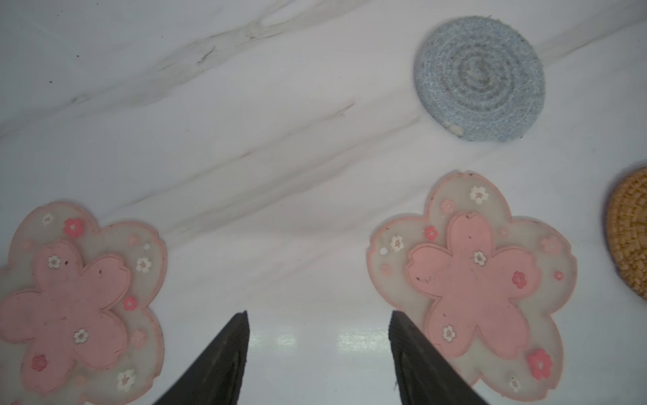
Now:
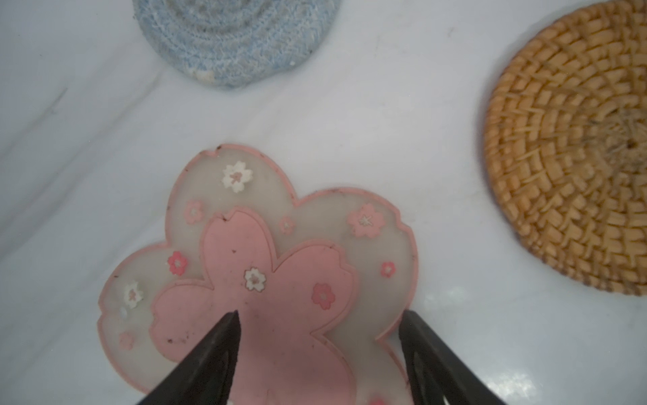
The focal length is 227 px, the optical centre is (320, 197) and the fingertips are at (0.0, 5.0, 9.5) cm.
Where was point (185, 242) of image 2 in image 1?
[437, 222]
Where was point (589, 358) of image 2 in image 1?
out of view
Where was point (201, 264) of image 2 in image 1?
[446, 238]
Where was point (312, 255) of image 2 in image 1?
[517, 254]
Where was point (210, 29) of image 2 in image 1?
[465, 104]
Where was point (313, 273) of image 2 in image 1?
[515, 264]
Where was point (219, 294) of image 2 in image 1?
[455, 259]
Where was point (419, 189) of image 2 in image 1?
[571, 232]
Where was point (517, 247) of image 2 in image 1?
[617, 276]
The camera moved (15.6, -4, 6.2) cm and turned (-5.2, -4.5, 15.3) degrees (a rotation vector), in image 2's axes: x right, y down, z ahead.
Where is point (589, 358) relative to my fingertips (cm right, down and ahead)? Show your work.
In image 1: out of view, so can't triangulate
Estimated depth: about 8.9 cm
Right of the camera: about 10.6 cm
Down from the camera: about 5.9 cm
Offset = (right, down, depth) - fingertips = (10.6, 5.9, 8.9) - (0.0, 5.0, 9.5) = (10.6, 0.9, -0.6) cm
Would closing now pinch that exact spot? no
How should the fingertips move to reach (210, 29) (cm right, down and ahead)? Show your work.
In image 1: (465, 104)
Lens distortion: small
Without the rotation = (465, 104) rotated by (5.2, 4.5, -15.3) degrees = (463, 31)
Shift in x = 463 - 210 = 253 px
Pixels from centre = 463 - 320 = 143 px
Depth = (focal length * move right - pixels from centre * move ahead) / shift = (227 * 15.6 - 143 * 6.2) / 253 = (3541.2 - 886.6) / 253 = 2654.6 / 253 = 10.5 cm
Right of the camera: about -5.1 cm
Down from the camera: about -7.3 cm
Offset = (right, down, depth) - fingertips = (-5.1, -7.3, 10.5) - (0.0, 5.0, 9.5) = (-5.1, -12.3, 1.0) cm
Would closing now pinch that exact spot? no
